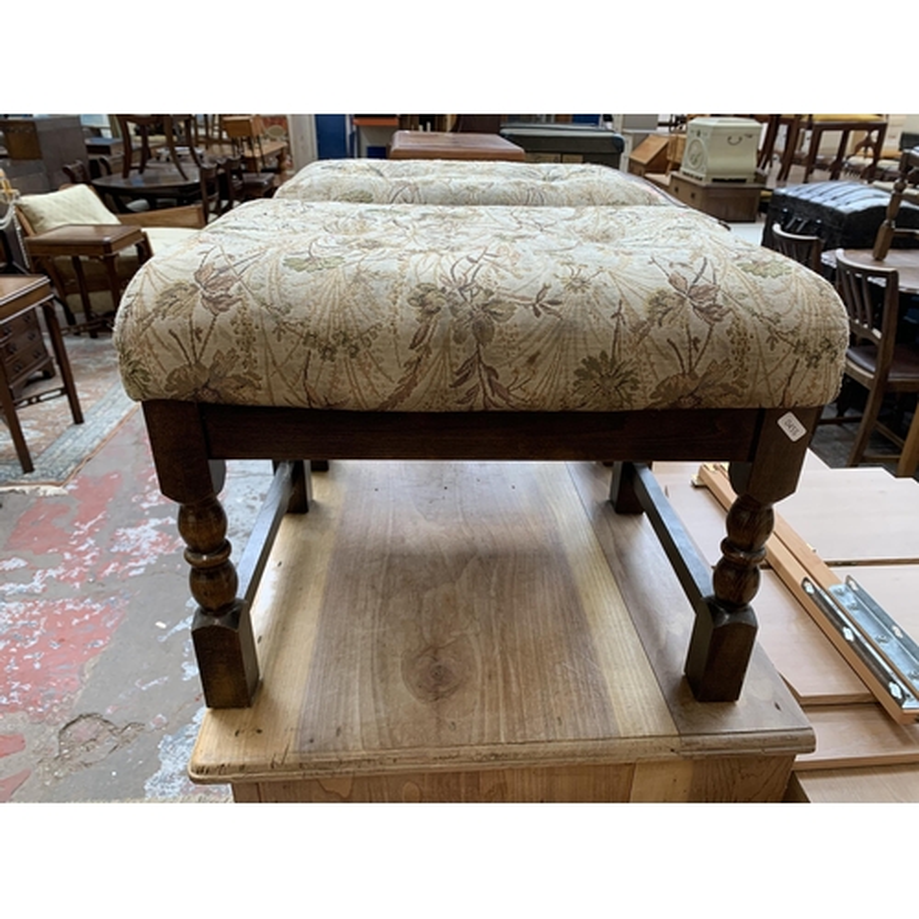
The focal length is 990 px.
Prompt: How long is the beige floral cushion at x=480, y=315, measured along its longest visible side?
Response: 50.8 centimetres

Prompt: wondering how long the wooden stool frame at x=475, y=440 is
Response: 46.5 centimetres

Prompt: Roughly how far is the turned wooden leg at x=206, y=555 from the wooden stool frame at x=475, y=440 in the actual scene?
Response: 23.1 centimetres

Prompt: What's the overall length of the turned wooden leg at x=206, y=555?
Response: 24.7 centimetres

